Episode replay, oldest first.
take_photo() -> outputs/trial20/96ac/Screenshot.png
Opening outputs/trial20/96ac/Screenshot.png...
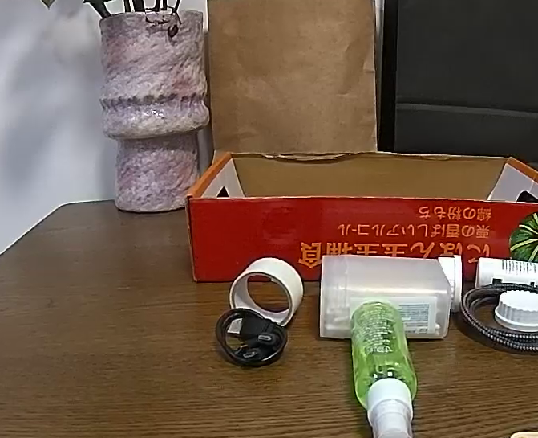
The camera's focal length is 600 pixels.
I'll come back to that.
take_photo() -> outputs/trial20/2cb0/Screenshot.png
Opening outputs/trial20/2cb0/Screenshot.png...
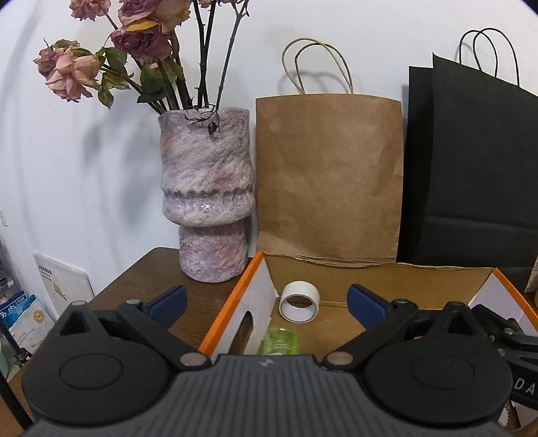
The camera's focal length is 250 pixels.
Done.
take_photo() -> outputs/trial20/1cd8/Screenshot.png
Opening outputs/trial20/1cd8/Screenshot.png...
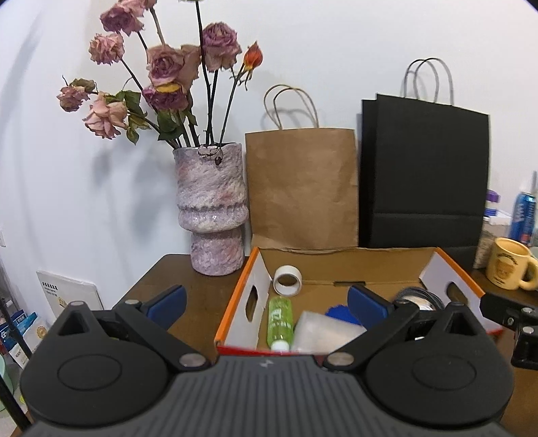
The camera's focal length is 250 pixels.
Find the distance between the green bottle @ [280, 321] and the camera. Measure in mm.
About 297 millimeters from the camera.

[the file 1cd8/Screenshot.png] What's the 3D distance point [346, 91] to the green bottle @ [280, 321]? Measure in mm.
About 435 millimeters, straight-line.

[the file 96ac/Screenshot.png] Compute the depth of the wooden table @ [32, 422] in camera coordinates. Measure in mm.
Depth: 303 millimeters.

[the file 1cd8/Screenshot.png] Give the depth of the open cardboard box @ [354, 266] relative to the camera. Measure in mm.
I'd say 409 millimeters.

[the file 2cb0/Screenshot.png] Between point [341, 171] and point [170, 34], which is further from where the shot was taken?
point [341, 171]

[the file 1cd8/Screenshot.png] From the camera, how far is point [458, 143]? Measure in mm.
It's about 344 millimeters away.

